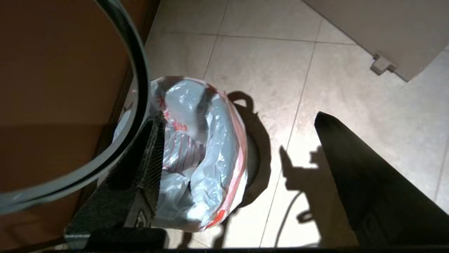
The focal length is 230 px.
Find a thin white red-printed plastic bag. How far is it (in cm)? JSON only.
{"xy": [203, 179], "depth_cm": 36.6}
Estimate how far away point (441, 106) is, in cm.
46.9
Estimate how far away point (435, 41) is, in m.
0.411
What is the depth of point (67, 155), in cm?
75.7
